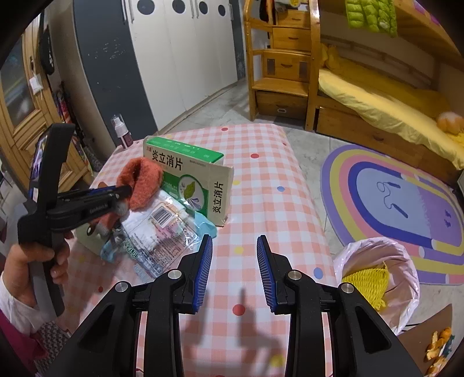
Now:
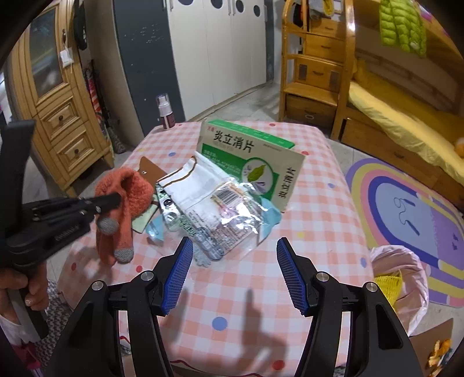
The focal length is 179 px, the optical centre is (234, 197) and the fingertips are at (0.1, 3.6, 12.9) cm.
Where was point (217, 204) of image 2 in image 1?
[153, 225]
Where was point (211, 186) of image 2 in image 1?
[150, 207]
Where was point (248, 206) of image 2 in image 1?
[182, 224]
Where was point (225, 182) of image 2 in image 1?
[162, 201]
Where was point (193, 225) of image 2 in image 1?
[135, 247]
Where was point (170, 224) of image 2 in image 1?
[118, 246]
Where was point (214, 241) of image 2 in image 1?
[153, 261]
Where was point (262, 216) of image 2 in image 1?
[196, 233]
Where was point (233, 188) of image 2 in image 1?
[169, 206]
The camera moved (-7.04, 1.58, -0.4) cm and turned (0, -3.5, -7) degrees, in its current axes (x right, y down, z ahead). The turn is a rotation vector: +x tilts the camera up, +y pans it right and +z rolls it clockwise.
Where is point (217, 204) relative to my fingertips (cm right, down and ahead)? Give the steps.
Same point in image 1: (153, 225)
Lens distortion: too large to triangulate
Depth ~ 21.8 cm
Right of the camera = (x - centre x) * depth / focal length = (217 - 234) * 21.8 / 179 = -2.1 cm
Down from the camera = (y - centre y) * depth / focal length = (204 - 197) * 21.8 / 179 = 0.9 cm
Offset = (right, down, depth) - fingertips = (-2.1, 0.9, 21.8) - (0.1, 3.6, 12.9) = (-2.2, -2.7, 8.9) cm
Between the fingers? no
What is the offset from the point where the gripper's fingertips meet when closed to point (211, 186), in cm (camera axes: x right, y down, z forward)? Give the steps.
Same point in image 1: (150, 207)
Lens distortion: too large to triangulate
Depth ~ 23.8 cm
Right of the camera = (x - centre x) * depth / focal length = (211 - 234) * 23.8 / 179 = -3.1 cm
Down from the camera = (y - centre y) * depth / focal length = (186 - 197) * 23.8 / 179 = -1.5 cm
Offset = (right, down, depth) - fingertips = (-3.1, -1.5, 23.8) - (0.1, 3.6, 12.9) = (-3.2, -5.1, 10.9) cm
Between the fingers? no
